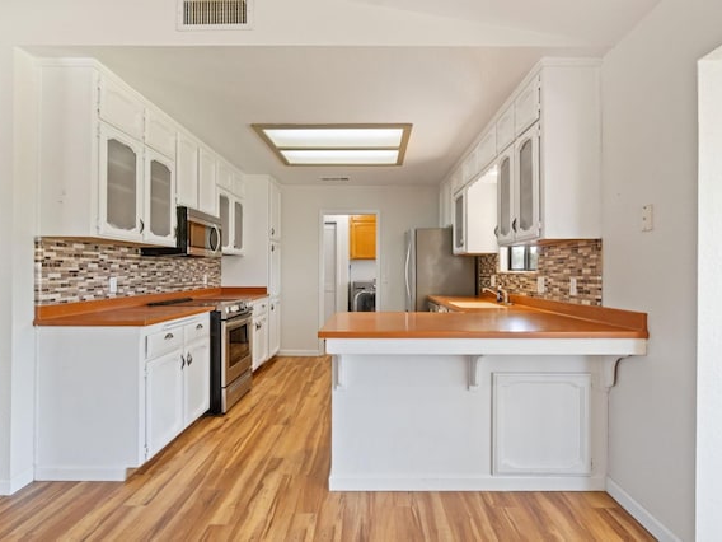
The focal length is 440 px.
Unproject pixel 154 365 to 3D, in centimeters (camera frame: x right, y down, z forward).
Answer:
(-120, 55, 257)

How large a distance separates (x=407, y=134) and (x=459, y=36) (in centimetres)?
139

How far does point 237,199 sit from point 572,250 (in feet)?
11.7

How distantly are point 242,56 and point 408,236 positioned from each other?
3.36 meters

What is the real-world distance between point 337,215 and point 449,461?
4.62 meters

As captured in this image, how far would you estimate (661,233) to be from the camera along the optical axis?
1.85m

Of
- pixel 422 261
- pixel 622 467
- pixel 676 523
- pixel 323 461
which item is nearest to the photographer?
pixel 676 523

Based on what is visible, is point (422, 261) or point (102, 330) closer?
point (102, 330)

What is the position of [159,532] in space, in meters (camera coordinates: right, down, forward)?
(-0.88, 1.15, 1.93)

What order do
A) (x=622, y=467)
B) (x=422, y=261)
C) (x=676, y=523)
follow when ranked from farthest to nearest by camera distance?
(x=422, y=261)
(x=622, y=467)
(x=676, y=523)

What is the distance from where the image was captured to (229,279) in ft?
17.3

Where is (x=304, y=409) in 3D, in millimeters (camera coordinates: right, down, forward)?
(-466, 1142, 3628)

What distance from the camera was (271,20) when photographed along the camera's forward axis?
2.21 meters

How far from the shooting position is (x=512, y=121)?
2802mm

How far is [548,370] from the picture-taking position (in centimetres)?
227

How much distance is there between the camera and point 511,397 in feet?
7.45

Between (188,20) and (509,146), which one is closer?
(188,20)

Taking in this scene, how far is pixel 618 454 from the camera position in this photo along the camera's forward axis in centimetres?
216

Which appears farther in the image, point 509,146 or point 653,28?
point 509,146

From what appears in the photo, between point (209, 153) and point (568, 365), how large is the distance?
3501mm

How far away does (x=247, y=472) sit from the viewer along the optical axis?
2494mm

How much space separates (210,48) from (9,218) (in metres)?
1.37

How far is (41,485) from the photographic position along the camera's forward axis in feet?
7.74
